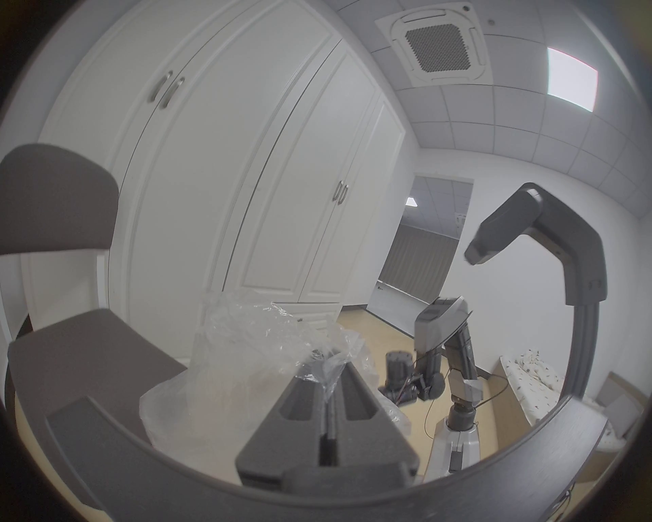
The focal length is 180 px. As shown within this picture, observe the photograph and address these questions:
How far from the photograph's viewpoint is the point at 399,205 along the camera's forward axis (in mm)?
2522

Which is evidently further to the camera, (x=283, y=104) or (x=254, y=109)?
(x=283, y=104)

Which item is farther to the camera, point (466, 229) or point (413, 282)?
point (413, 282)

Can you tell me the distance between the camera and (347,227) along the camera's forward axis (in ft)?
3.18

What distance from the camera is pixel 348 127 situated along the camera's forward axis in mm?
726

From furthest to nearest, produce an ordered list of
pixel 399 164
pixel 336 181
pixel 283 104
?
pixel 399 164
pixel 336 181
pixel 283 104

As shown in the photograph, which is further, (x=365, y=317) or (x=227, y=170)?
(x=365, y=317)

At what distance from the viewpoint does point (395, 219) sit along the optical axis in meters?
2.58

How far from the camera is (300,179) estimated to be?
2.188ft

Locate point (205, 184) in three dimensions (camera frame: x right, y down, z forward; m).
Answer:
(-0.365, -0.235, 0.447)

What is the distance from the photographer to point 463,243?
1911 mm

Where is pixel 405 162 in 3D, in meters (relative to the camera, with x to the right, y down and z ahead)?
(1.205, -1.491, 2.282)

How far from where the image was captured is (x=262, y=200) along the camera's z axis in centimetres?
59.5

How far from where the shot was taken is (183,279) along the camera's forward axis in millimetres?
487

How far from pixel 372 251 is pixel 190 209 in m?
2.21

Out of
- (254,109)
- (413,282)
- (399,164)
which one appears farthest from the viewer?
(413,282)

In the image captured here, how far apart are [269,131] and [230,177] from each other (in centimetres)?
21.3

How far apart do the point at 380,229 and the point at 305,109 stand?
6.500 ft

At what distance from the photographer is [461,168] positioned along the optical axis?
78.28 inches

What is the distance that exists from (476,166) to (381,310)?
9.359 feet

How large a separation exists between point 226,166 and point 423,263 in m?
5.56

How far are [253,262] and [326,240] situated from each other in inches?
15.15

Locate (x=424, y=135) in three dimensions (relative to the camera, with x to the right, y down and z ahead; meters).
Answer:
(1.537, -1.970, 2.143)
